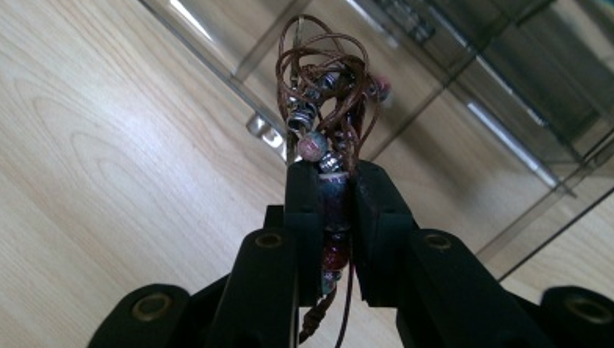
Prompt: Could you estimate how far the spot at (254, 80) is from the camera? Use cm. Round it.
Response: 19 centimeters

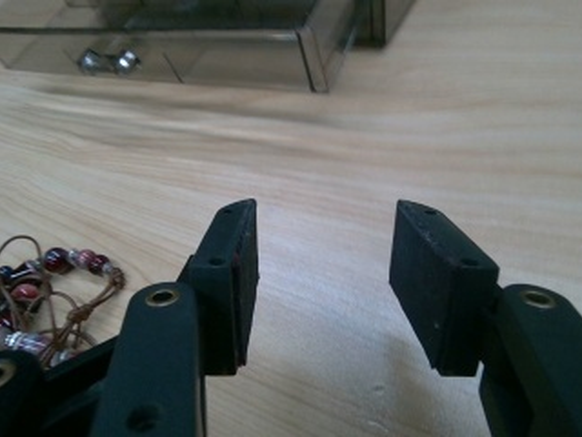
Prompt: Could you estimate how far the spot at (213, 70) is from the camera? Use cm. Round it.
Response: 18 centimeters

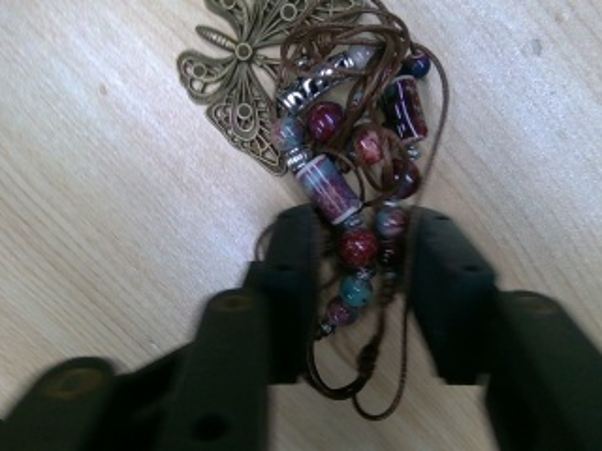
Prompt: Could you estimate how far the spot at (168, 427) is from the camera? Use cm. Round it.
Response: 5 centimeters

